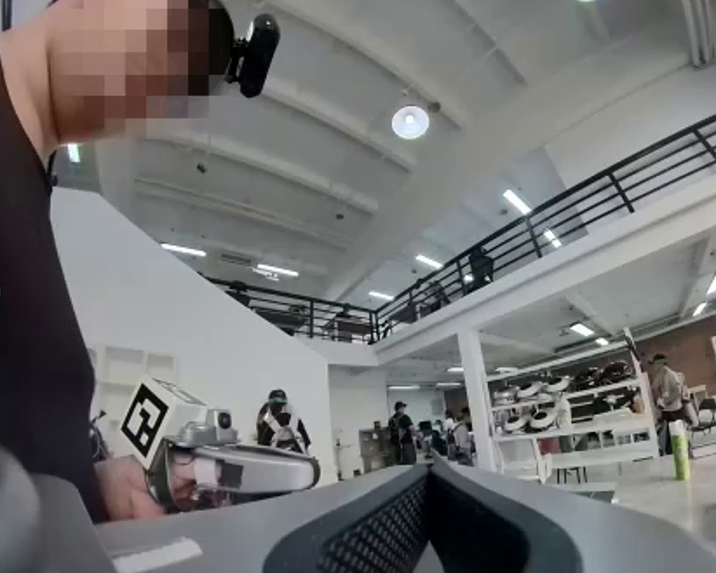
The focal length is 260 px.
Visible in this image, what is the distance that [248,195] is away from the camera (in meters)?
6.34

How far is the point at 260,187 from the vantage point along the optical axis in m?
6.14

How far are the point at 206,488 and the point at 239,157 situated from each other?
6.21 m

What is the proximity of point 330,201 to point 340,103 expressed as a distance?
228.1 centimetres

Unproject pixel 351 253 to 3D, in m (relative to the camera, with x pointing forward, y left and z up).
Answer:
(7.642, 0.204, 0.934)

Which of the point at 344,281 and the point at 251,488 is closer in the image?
the point at 251,488

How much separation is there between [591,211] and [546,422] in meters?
2.79

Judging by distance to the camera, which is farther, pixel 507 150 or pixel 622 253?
pixel 507 150

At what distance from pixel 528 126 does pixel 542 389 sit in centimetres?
418.1

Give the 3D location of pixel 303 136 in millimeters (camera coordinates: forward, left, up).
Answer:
(5241, 1170, 2992)

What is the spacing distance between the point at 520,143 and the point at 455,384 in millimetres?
5535

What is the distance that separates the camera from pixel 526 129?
3556mm

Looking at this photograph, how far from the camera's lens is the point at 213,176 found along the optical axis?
5.85 metres

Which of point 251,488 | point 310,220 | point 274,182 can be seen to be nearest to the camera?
point 251,488

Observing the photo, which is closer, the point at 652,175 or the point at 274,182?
the point at 652,175

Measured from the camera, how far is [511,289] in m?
3.02

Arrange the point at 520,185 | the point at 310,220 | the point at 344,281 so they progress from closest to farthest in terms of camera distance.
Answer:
the point at 520,185, the point at 310,220, the point at 344,281

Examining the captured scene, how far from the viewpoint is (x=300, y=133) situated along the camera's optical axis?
5168mm

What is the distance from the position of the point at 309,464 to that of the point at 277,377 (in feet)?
9.90

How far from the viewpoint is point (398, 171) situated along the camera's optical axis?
19.086ft

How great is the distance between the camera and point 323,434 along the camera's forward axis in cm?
284.6

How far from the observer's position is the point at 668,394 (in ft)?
5.53

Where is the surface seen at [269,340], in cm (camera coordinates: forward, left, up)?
(312.1, 106.2, -60.7)
